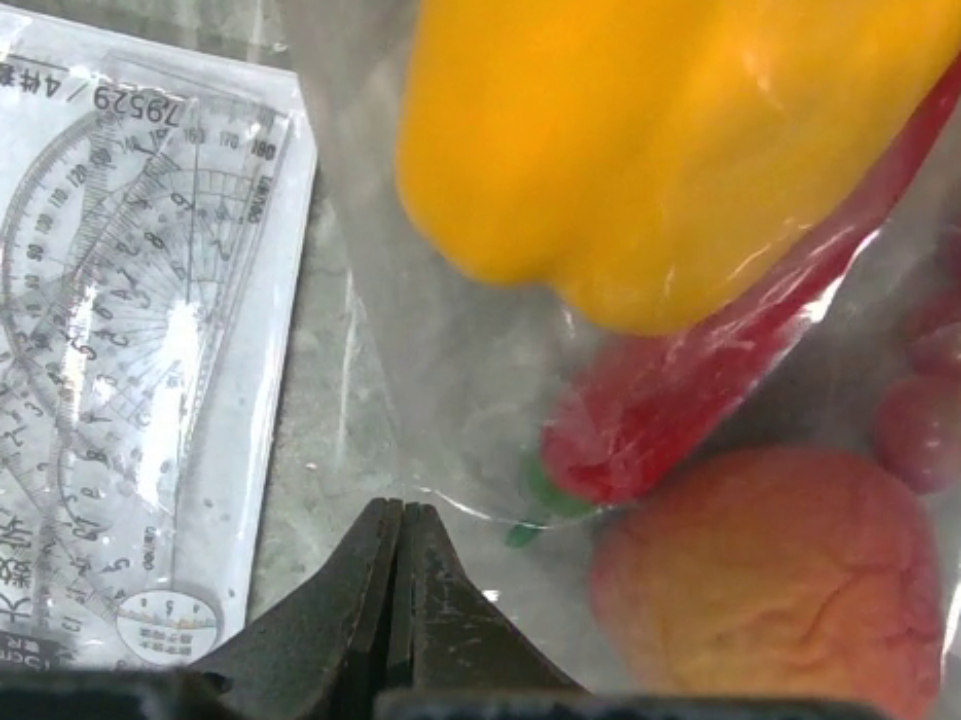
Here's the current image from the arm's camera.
Would a leftward sideways sweep of the gripper, in the camera's view, be the direction that could clip the peach? no
If the photo were flipped upside down, which of the orange-yellow bell pepper at (x=678, y=64) or the peach would end up nearer the top edge? the peach
Should a centred tool travel away from or towards the left side of the frame to grab the peach? away from
Once the picture is rotated 180 degrees, which would have the larger top-origin y pixel value, the orange-yellow bell pepper at (x=678, y=64) or the peach? the orange-yellow bell pepper
